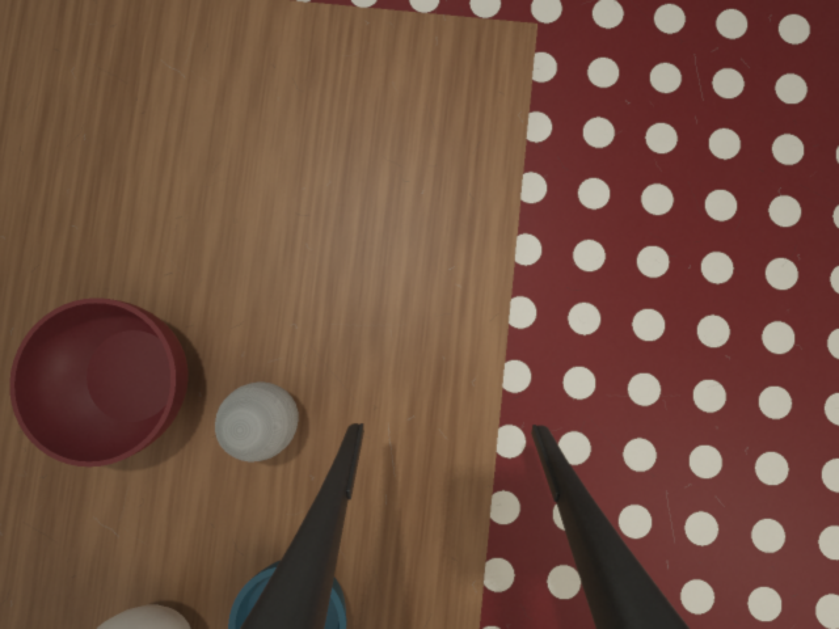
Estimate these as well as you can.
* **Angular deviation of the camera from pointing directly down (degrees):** 3°
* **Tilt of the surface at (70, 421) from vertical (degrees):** 34°
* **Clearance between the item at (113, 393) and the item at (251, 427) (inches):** 0.8 in
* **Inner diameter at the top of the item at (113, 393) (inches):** 3.1 in
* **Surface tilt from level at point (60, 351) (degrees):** 57°
